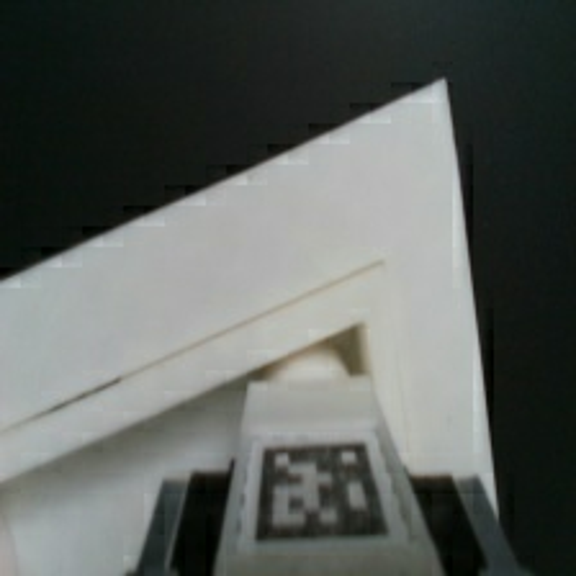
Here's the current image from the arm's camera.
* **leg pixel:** (317, 477)
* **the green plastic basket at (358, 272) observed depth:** green plastic basket not visible
